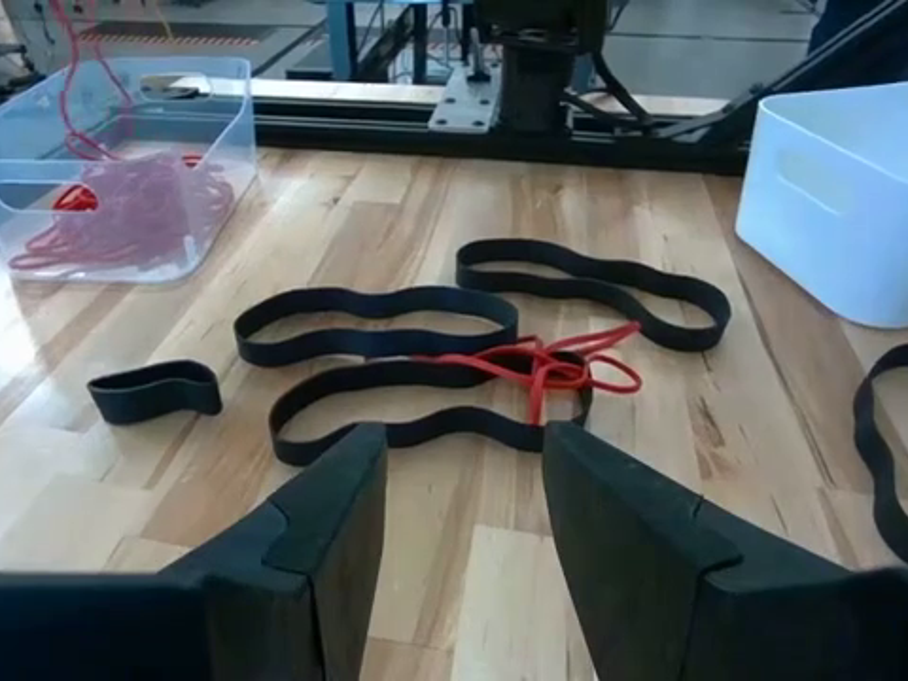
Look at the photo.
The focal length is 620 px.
Operator: Depth of the white basket at pixel [880, 178] from the viewer? [mm] Digits only.
Robot: 281
Operator: Need to align with the white basket at pixel [880, 178]: what's my horizontal and vertical correction? [mm]
Robot: right by 205, up by 32
